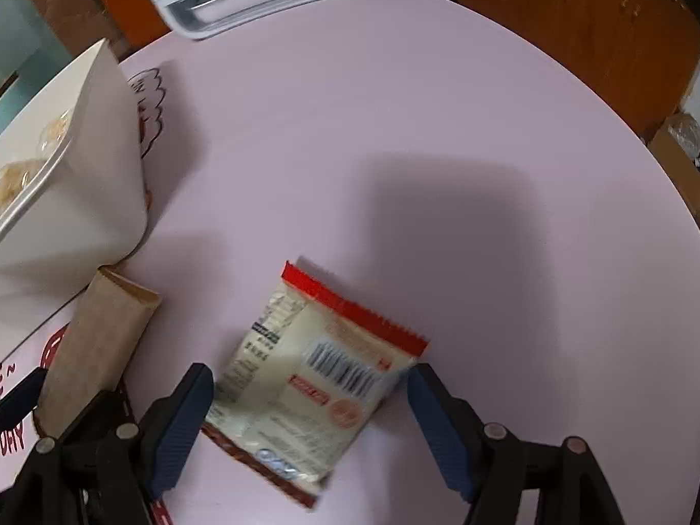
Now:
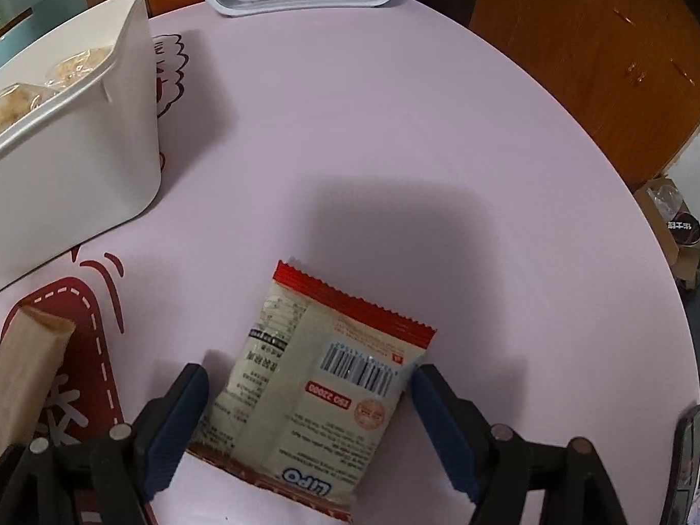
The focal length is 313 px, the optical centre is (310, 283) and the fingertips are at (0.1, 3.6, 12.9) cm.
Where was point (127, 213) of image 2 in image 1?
[123, 251]
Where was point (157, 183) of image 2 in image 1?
[144, 221]
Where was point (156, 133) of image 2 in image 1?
[141, 174]
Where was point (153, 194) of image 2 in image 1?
[142, 231]
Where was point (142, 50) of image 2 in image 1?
[113, 102]
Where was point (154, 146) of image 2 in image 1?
[139, 187]
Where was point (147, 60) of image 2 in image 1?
[122, 108]
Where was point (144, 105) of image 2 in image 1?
[122, 155]
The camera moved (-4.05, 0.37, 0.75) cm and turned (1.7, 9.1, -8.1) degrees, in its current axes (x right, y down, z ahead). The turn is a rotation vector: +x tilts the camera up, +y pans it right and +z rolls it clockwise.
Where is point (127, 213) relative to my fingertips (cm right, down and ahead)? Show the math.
In image 1: (123, 251)
Lens distortion: too large to triangulate
Depth ≈ 14.0 cm
Right of the camera ≈ -9.5 cm
Down from the camera ≈ -3.7 cm
From the fingertips = (right, down, depth) - fingertips = (-9.5, -3.7, 14.0) - (0.1, 3.6, 12.9) = (-9.6, -7.3, 1.1) cm
Between the fingers? no
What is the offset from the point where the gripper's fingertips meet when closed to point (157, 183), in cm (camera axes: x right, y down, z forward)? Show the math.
In image 1: (144, 221)
Lens distortion: significant, but it mostly cancels in the depth
Without the rotation = (144, 221) rotated by (-1.7, -9.1, 8.1) degrees = (87, 196)
Shift in x = 87 - 157 = -70 px
Pixels from centre = 87 - 310 = -223 px
Depth = (focal length × move right - pixels from centre × move ahead) / shift = (313 × (-4.05) - (-223) × 0.75) / (-70) = (-1267.65 - (-167.25)) / (-70) = -1100.4 / (-70) = 15.7 cm
Right of the camera ≈ -8.7 cm
Down from the camera ≈ -5.7 cm
From the fingertips = (right, down, depth) - fingertips = (-8.7, -5.7, 15.7) - (0.1, 3.6, 12.9) = (-8.8, -9.3, 2.8) cm
Between the fingers? no
